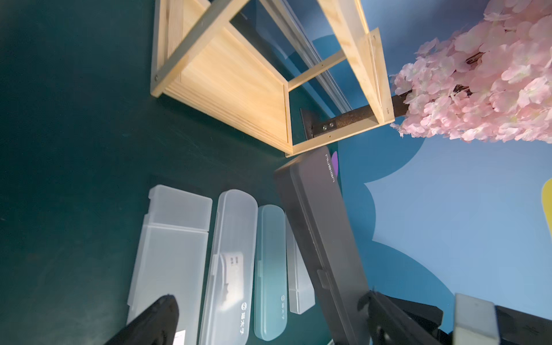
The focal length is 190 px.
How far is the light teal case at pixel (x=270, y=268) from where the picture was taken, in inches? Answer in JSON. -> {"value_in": 13.4}
